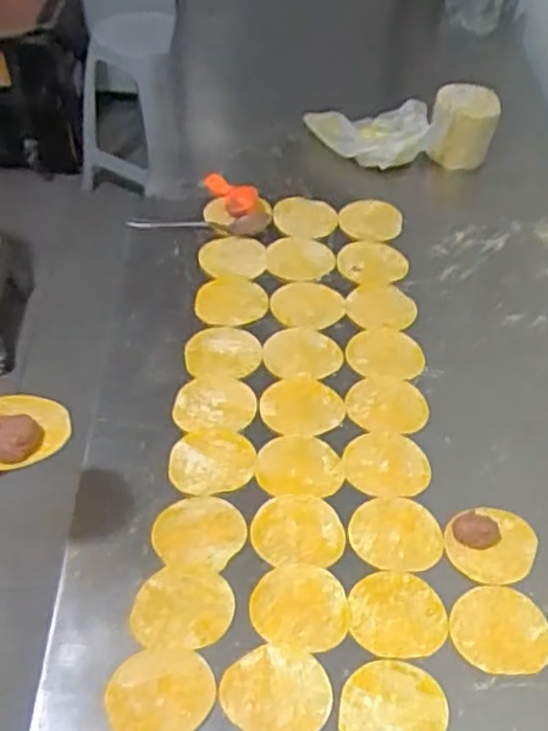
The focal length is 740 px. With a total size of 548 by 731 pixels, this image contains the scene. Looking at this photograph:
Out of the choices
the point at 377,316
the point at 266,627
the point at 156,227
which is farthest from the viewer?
the point at 156,227

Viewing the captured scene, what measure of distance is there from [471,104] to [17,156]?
1.886 meters

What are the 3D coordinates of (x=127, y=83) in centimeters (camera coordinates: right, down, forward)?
(-43.8, -81.5, 250.6)

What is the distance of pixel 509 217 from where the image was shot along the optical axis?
1012mm

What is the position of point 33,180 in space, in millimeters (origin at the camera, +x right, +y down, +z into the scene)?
(-737, -540, 2495)

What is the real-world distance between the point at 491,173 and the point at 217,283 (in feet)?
1.396

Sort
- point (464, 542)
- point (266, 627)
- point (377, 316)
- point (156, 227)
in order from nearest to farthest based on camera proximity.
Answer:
point (266, 627) < point (464, 542) < point (377, 316) < point (156, 227)

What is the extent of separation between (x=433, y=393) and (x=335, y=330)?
139 mm

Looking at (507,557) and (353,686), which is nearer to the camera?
(353,686)

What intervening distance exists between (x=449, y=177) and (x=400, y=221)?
0.153 meters

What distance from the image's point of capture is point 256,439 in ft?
2.404

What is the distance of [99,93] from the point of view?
2631 mm

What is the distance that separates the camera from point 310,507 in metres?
0.669

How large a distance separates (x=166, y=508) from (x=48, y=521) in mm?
972

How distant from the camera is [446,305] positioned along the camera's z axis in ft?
2.968

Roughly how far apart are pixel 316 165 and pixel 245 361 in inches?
17.30

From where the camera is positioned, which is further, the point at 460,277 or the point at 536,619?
the point at 460,277

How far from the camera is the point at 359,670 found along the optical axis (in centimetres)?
54.7

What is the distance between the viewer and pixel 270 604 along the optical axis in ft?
1.939

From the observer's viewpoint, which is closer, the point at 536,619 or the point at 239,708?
the point at 239,708

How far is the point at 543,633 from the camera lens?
57.4 centimetres

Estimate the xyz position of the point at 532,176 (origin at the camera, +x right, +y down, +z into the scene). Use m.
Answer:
(0.341, -0.236, 1.043)

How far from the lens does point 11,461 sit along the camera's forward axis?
0.559 meters
